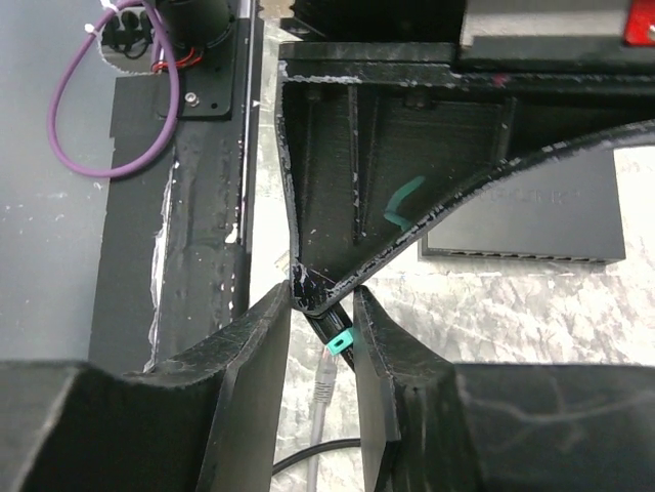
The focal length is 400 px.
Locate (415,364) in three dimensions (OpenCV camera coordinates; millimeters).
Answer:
(15, 23, 76)

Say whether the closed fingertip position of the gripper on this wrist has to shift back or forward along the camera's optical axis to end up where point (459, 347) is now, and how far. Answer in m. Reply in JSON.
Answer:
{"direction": "forward", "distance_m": 0.176}

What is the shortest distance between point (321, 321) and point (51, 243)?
12.64 inches

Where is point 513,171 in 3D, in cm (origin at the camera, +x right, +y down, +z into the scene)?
(4.3, -1.7, 9.6)

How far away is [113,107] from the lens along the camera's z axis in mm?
383

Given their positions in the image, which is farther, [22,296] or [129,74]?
[129,74]

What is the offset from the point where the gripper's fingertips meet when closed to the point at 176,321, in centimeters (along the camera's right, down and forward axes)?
(-12.6, 4.5, 18.2)

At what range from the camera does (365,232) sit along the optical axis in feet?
0.413

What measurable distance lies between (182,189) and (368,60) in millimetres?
300

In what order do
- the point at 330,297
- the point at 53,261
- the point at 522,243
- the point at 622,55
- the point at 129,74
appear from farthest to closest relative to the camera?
the point at 129,74, the point at 53,261, the point at 522,243, the point at 330,297, the point at 622,55

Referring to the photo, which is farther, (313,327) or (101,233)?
(101,233)

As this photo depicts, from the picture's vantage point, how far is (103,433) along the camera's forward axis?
3.7cm

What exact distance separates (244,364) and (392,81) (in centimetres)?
7.3

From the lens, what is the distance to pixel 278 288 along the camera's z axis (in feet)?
0.440

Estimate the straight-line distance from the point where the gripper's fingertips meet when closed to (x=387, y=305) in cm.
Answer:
19.4

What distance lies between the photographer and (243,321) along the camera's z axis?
0.340 feet

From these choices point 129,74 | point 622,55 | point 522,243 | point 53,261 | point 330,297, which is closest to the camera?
point 622,55

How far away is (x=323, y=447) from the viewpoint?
30.6cm

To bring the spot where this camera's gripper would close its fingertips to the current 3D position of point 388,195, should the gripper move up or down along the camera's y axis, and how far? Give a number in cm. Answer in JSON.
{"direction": "up", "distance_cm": 3.3}

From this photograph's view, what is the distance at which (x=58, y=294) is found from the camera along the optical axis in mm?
339

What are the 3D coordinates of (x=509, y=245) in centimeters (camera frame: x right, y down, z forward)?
(13.9, 0.1, 32.0)

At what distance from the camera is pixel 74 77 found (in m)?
0.392

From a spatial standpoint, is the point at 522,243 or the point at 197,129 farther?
the point at 197,129

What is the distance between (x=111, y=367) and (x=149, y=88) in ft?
0.841

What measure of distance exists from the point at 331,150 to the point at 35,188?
36.6cm

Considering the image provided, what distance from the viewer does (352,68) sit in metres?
0.100
